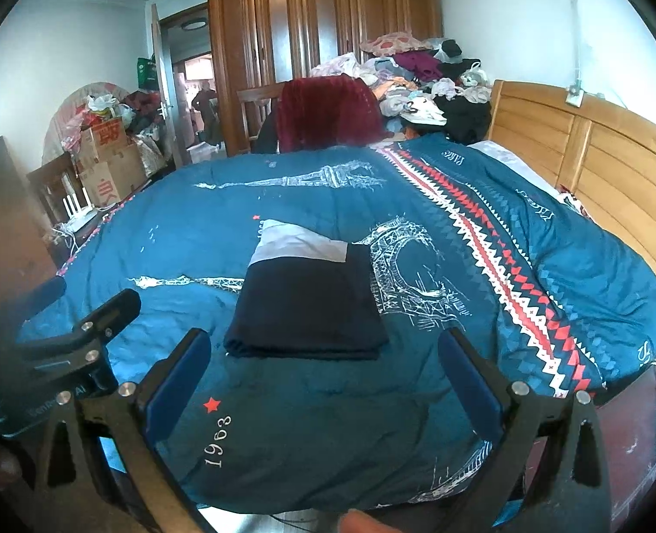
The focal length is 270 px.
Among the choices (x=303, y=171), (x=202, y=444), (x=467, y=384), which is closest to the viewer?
(x=467, y=384)

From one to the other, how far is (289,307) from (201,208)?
53.4 centimetres

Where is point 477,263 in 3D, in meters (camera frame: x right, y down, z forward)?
(0.316, -0.005, 0.500)

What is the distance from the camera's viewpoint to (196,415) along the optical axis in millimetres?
288

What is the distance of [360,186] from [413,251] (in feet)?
1.26

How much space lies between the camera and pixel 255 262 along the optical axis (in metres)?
0.51

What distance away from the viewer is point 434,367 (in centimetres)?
34.6

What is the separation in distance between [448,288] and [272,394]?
1.148 ft

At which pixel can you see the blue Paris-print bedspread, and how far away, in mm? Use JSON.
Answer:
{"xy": [412, 399], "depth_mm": 310}

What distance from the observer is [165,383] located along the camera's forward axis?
0.07 metres

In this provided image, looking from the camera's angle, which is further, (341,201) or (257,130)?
(257,130)

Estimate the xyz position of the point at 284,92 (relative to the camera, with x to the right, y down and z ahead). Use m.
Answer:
(-0.261, -1.059, 1.359)

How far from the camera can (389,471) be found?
0.761 ft

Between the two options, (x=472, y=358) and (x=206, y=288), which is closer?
(x=472, y=358)

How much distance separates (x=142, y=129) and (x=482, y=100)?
8.224ft

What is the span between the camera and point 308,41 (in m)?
1.58

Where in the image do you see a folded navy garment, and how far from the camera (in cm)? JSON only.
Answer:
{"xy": [307, 308], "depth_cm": 42.8}

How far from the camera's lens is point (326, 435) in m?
0.28

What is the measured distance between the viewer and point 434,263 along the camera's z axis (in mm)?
510
